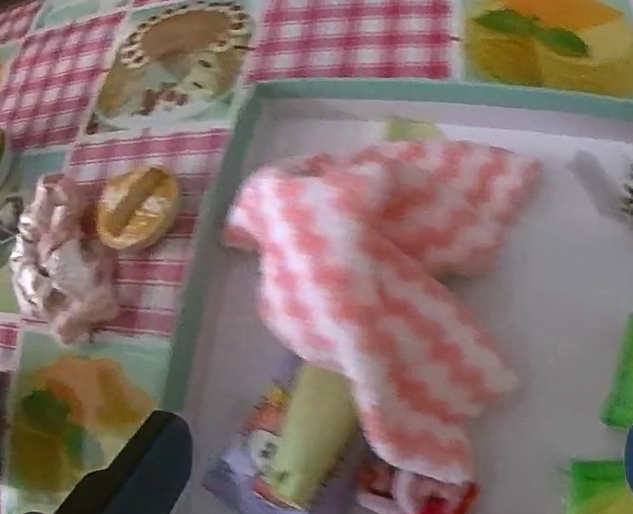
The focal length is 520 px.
Operator: Less than 400 millimetres from the camera: is that where the spot at pixel column 115, row 248 is?
Robot: yes
Operator: Give me the range from the camera to the round orange tin seen at column 136, row 194.
Robot: around 268 millimetres
Operator: Which one is more distant from the lens: the pale pink crumpled scrunchie seen at column 59, row 259 or the pink-and-white zigzag cloth seen at column 387, row 276?
Robot: the pale pink crumpled scrunchie
Operator: What's the depth of the teal-rimmed tray seen at column 216, row 209 in this frame?
Robot: around 243 millimetres
